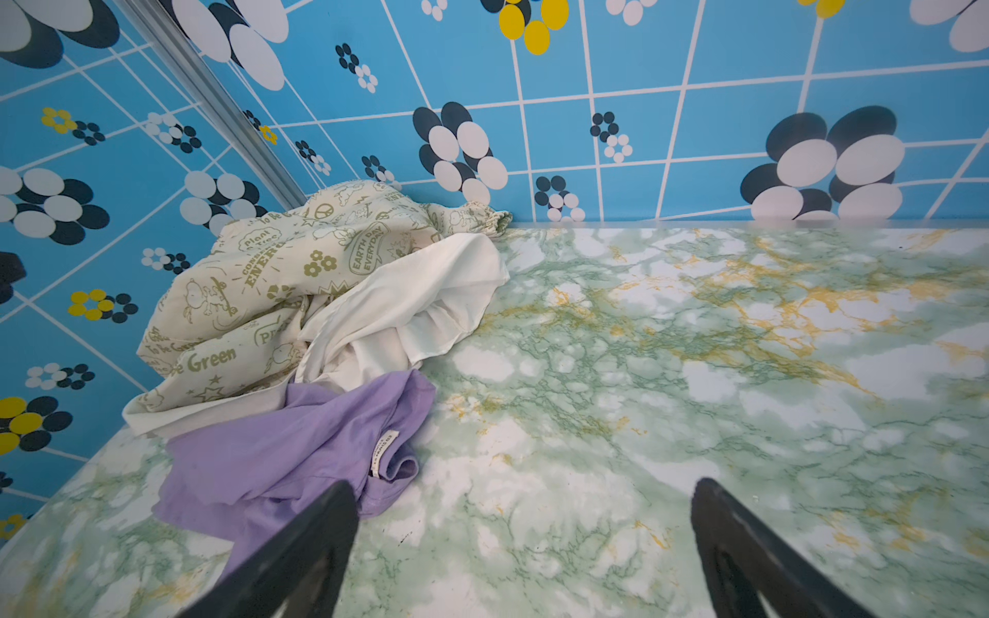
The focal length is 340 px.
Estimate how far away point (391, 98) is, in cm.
54.5
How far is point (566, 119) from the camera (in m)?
0.48
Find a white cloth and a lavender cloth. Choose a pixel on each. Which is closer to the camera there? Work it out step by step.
White cloth: pixel (417, 305), depth ≈ 40.6 cm
Lavender cloth: pixel (255, 466), depth ≈ 34.0 cm
Depths: 34.0 < 40.6
Closer: lavender cloth
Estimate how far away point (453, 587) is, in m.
0.28
